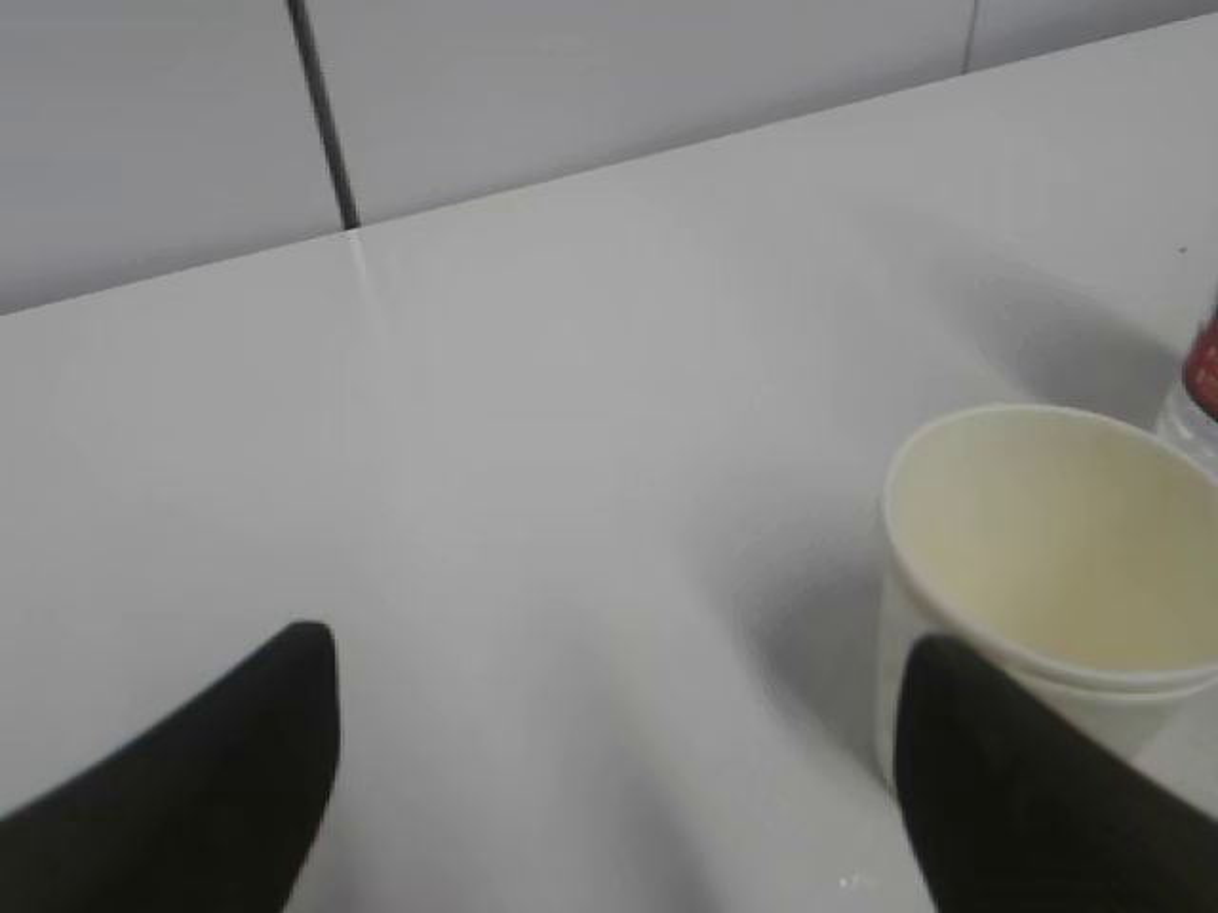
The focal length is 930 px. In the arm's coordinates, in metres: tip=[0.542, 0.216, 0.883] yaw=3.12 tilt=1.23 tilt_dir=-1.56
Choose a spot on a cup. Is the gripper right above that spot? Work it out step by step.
Cup: pixel (1057, 571)
Spot straight below the gripper: below the image
Offset right in the image ≈ 0.092 m
Offset up in the image ≈ 0.069 m
Image right, in the arm's axes = (cos(yaw), sin(yaw)) = (cos(3.12), sin(3.12)) = (-1.000, 0.022)
Image up, in the arm's axes = (-sin(yaw), cos(yaw)) = (-0.022, -1.000)
Move = offset right · image right + offset up · image up = 0.092 · (-1.000, 0.022) + 0.069 · (-0.022, -1.000) = (-0.094, -0.067) m
Goal = tip + move = (0.542, 0.216) + (-0.094, -0.067) = (0.448, 0.149) m
Length of the move = √((-0.094)² + (-0.067)²) = 0.115 m
Lined up (within 0.02 m)? 0.115 ≥ 0.02, so no
